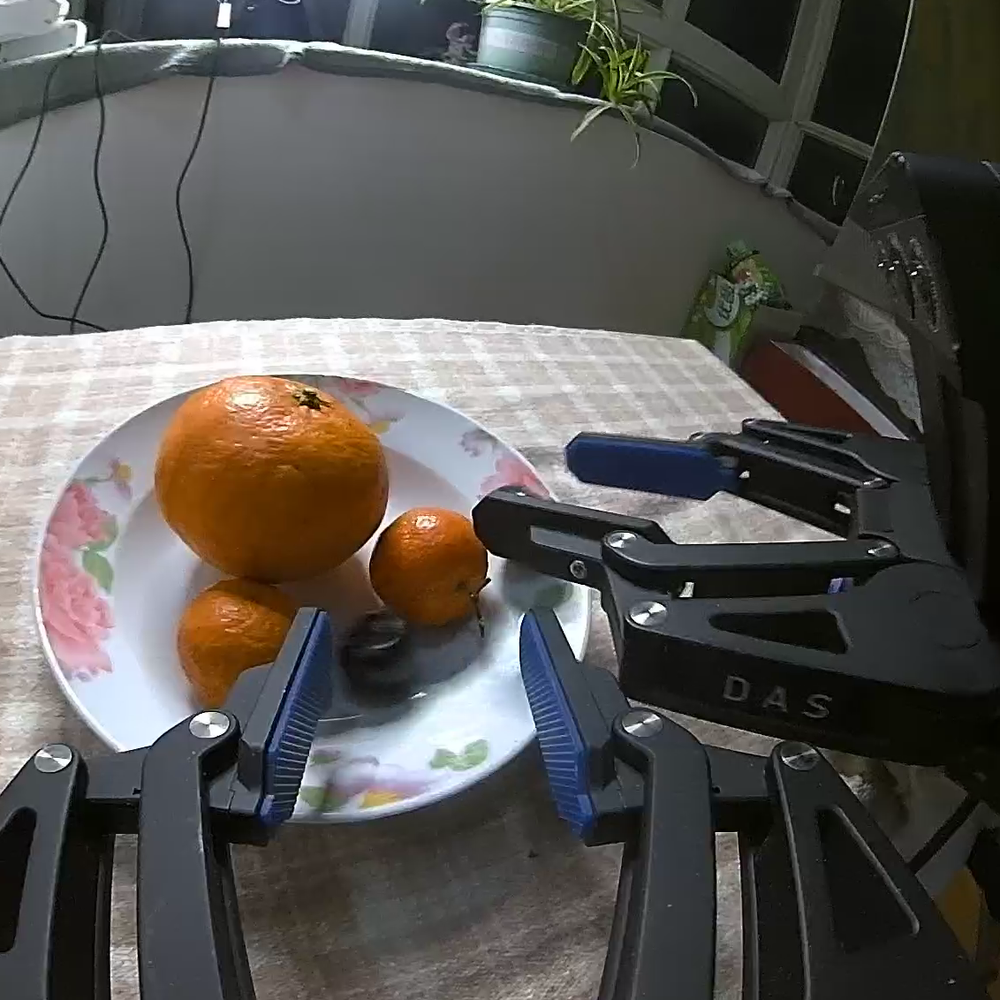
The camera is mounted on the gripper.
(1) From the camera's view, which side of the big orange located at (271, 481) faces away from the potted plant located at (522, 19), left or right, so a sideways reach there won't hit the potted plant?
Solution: left
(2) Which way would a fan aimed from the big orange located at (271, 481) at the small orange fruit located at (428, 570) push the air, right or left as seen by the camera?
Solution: right
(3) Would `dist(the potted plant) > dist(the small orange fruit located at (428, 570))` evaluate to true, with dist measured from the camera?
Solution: yes
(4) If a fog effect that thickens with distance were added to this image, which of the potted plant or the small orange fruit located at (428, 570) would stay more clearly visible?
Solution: the small orange fruit
